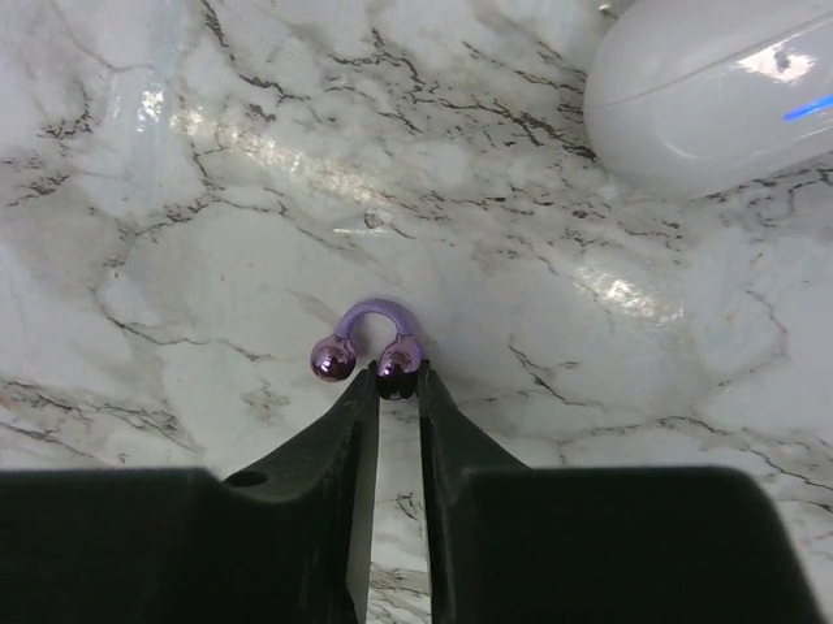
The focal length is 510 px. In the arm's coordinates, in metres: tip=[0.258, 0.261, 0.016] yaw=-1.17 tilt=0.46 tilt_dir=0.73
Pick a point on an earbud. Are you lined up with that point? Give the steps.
Earbud: at (333, 354)
Going straight down, the gripper lands at: (399, 382)
Error right in the picture ≈ -0.017 m
Error up in the picture ≈ 0.011 m
Picture right, in the arm's axes = (cos(yaw), sin(yaw)) = (cos(-1.17), sin(-1.17)) = (0.390, -0.921)
Picture up, in the arm's axes = (-sin(yaw), cos(yaw)) = (0.921, 0.390)
Move = error right × picture right + error up × picture up = -0.017 × (0.390, -0.921) + 0.011 × (0.921, 0.390) = (0.004, 0.020) m
Goal = tip + move = (0.258, 0.261) + (0.004, 0.020) = (0.262, 0.281) m
Length of the move = √(0.004² + 0.020²) = 0.02040 m
Lined up (within 0.02 m)? 0.02040 ≥ 0.02, so no
